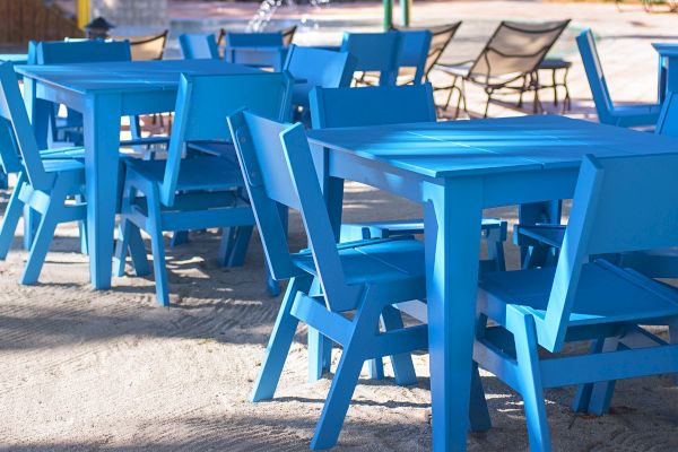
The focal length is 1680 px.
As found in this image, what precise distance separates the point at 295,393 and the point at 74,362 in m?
0.82

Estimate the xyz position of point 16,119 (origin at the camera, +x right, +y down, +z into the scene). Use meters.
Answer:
(-1.20, -0.40, 6.23)

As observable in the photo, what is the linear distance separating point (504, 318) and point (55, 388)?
1.61m

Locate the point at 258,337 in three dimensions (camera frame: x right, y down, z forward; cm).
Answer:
(-27, 37, 559)

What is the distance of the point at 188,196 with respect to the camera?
21.5 ft

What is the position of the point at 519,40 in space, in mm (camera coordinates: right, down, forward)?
(1409, -1453, 13100)

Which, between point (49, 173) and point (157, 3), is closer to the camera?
point (49, 173)

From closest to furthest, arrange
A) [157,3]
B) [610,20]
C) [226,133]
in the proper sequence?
[226,133] < [157,3] < [610,20]

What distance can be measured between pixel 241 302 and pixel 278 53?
3.18 meters

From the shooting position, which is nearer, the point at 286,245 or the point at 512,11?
the point at 286,245

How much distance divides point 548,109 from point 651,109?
234 inches

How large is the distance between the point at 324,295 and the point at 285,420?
65 centimetres

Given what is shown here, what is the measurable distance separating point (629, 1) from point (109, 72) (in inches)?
1181

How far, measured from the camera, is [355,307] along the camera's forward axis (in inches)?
159

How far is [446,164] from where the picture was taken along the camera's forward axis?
3864mm

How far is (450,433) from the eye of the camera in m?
3.97

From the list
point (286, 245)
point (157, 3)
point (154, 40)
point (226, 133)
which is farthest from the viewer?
point (157, 3)

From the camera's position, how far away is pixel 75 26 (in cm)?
2302

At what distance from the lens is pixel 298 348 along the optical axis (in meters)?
5.45

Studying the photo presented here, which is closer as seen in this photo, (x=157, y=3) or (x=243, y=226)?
(x=243, y=226)

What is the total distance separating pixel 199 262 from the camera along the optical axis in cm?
698

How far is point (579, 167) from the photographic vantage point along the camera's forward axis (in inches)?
156

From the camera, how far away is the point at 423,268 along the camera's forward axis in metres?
4.28
